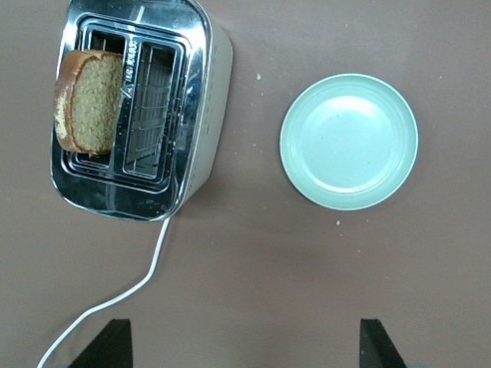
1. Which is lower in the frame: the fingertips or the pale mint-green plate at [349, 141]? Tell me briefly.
In the frame, the fingertips appear lower than the pale mint-green plate at [349, 141].
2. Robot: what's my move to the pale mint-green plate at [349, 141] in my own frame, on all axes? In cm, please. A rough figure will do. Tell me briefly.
12cm right, 8cm up and 42cm forward in the hand's frame.
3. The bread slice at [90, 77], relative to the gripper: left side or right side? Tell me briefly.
Looks like left.
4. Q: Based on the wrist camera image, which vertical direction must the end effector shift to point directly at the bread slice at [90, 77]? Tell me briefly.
Camera frame says up.
